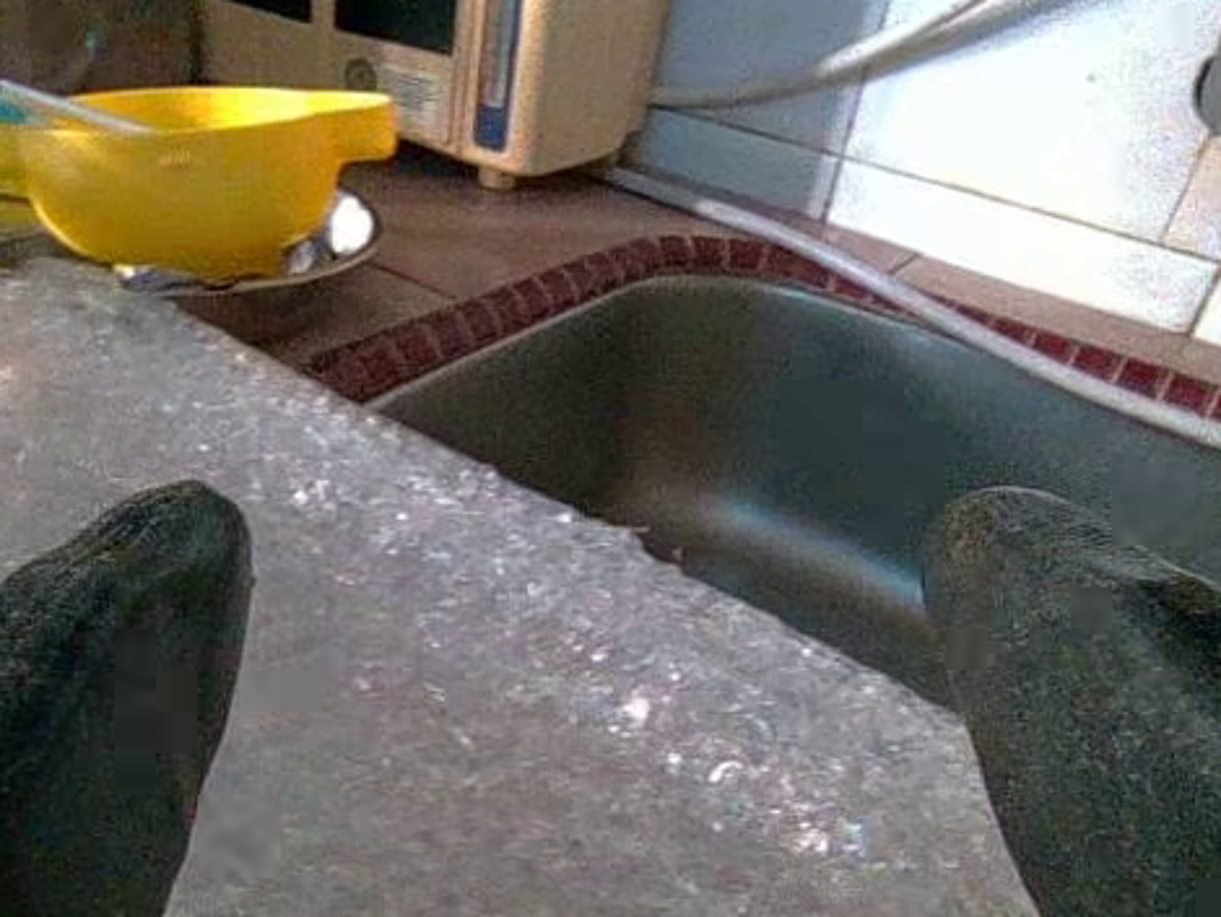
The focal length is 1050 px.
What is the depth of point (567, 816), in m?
0.154
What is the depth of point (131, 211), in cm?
32.4
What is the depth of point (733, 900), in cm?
14.5
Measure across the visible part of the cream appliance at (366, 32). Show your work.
Physical span ≈ 23.8 cm
Opposite edges: (203, 32), (661, 32)
Span in the image = 661 - 203 = 458 px
